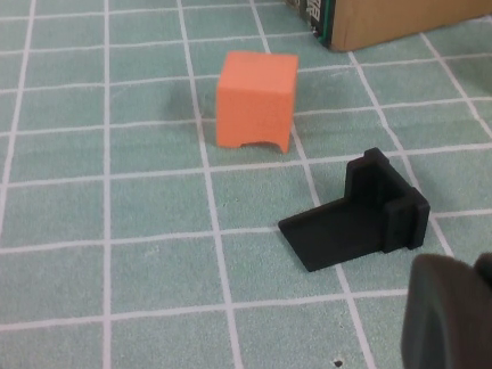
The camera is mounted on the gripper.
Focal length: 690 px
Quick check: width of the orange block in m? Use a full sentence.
To fit around the orange block, the fingers should spread 0.037 m.
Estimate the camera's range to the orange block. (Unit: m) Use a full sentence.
The distance between the lens and the orange block is 0.327 m.
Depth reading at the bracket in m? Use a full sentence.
The bracket is at a depth of 0.305 m.
